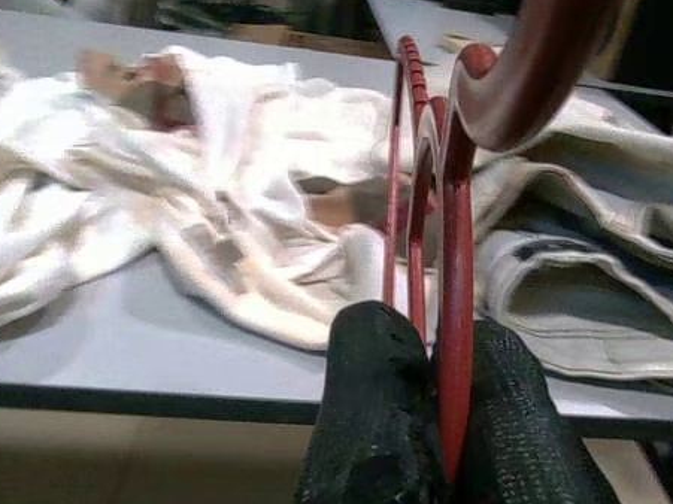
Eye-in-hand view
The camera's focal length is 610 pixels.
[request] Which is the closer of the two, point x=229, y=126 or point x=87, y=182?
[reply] point x=87, y=182
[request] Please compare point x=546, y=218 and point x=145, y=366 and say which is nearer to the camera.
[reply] point x=145, y=366
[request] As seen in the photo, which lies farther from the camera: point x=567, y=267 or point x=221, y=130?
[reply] point x=221, y=130
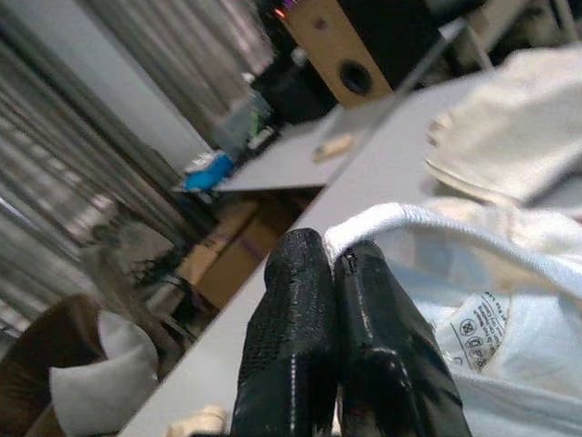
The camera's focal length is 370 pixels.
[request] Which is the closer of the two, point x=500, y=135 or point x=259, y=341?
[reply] point x=259, y=341
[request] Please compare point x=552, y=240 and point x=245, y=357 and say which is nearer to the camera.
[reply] point x=245, y=357
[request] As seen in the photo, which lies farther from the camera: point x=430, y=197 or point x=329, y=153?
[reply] point x=329, y=153
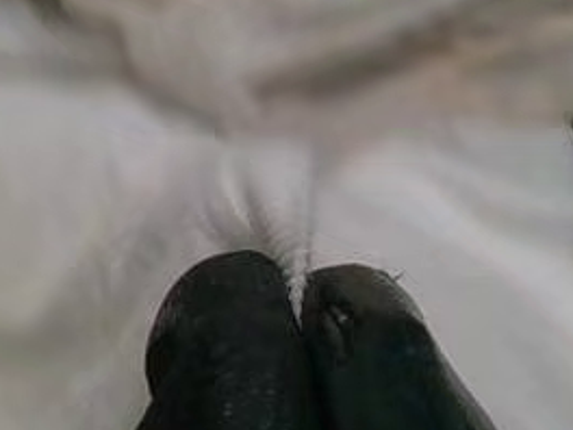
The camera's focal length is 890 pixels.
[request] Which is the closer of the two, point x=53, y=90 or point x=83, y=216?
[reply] point x=83, y=216
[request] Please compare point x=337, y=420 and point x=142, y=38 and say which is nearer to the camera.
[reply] point x=337, y=420
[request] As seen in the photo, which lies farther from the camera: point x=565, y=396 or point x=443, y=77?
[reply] point x=443, y=77
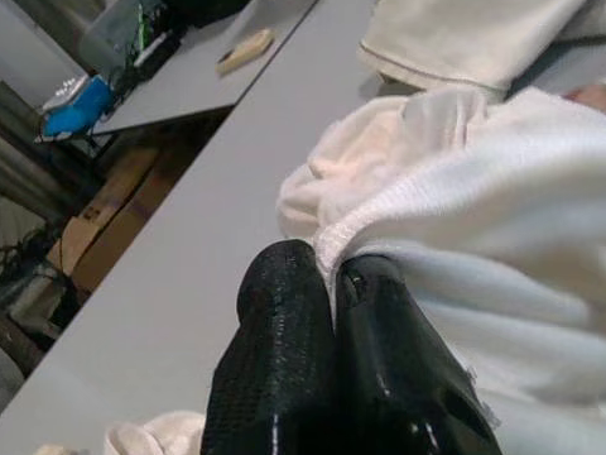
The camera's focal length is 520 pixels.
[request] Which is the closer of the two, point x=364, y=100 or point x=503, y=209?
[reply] point x=503, y=209
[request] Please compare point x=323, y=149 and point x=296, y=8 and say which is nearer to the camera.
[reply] point x=323, y=149
